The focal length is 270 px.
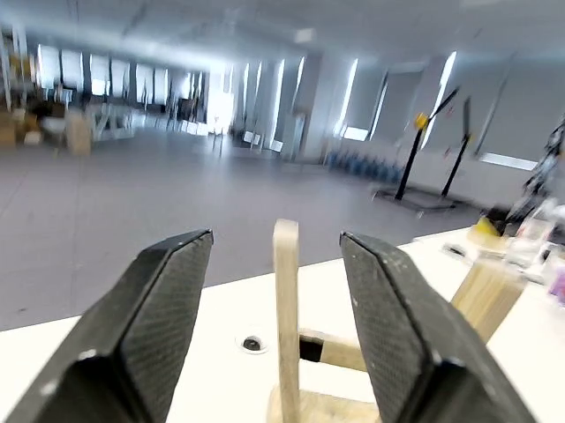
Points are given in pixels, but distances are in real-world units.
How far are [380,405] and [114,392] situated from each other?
0.200 ft

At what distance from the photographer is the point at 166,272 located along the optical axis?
0.07 metres

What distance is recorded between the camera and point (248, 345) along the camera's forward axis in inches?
15.54

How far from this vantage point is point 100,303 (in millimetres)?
58

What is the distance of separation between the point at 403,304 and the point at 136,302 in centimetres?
5.7

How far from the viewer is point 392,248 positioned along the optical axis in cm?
7.3

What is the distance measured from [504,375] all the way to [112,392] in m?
0.07

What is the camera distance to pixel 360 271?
0.08 metres

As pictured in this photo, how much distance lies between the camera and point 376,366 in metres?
0.07

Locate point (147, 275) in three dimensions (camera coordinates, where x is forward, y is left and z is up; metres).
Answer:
(0.063, 0.032, -0.012)

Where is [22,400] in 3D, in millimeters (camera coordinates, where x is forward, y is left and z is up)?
(43, 44, -29)

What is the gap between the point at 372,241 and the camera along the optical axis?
79 mm

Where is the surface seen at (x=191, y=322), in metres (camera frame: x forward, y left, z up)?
(0.081, 0.028, -0.029)

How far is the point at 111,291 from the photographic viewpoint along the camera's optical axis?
2.37 inches

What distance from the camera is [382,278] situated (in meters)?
0.07
